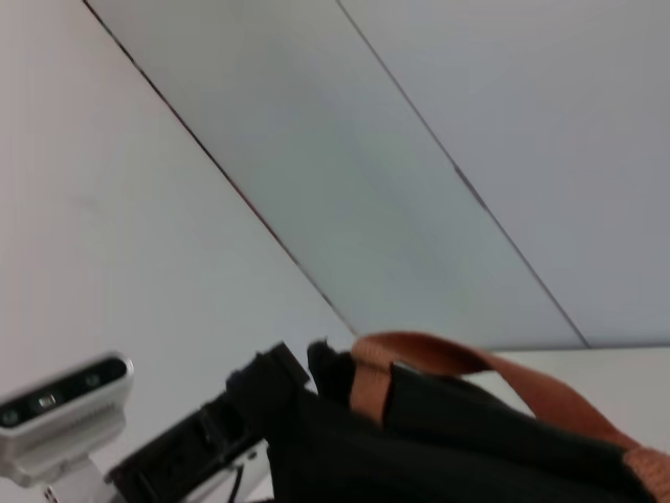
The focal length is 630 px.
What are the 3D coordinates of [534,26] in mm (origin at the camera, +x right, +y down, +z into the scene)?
(130, -153, 434)

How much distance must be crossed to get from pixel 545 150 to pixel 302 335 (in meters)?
0.529

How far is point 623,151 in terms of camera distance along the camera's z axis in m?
0.447

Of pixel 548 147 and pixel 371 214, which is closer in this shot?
pixel 548 147

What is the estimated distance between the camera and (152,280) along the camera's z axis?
33.60 inches

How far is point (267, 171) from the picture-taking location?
0.825 m

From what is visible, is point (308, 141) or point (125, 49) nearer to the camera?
point (308, 141)

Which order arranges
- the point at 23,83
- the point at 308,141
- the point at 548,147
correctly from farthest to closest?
the point at 23,83, the point at 308,141, the point at 548,147

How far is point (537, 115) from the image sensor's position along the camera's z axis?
478mm

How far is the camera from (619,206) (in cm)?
48.0

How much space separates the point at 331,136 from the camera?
26.74 inches

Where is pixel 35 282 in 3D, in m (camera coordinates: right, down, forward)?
(-0.381, 0.037, 0.795)

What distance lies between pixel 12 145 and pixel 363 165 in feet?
1.504

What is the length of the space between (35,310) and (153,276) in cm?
14.7

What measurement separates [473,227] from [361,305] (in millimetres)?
303

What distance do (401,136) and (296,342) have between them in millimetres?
424

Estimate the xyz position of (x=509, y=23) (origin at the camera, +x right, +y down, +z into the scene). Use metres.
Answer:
(0.116, -0.160, 0.445)

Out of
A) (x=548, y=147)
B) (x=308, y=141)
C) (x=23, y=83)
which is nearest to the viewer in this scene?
(x=548, y=147)

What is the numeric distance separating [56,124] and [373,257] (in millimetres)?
446

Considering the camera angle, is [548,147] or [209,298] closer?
[548,147]

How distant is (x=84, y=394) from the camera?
36.5cm

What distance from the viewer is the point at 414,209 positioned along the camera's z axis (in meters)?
0.658

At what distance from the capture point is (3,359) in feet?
2.532
